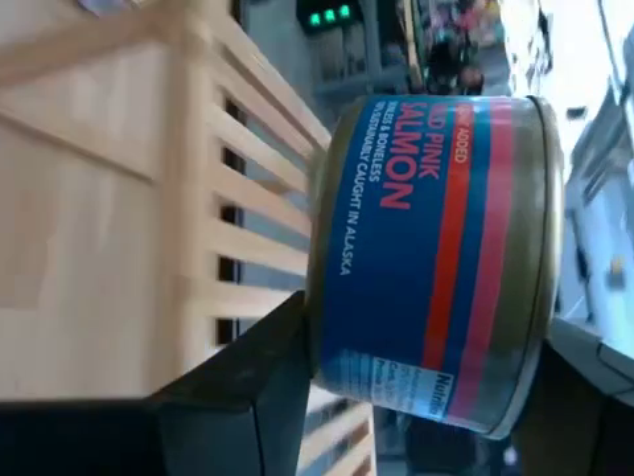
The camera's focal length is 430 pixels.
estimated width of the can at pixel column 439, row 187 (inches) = 2
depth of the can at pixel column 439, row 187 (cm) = 8
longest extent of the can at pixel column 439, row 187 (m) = 0.07
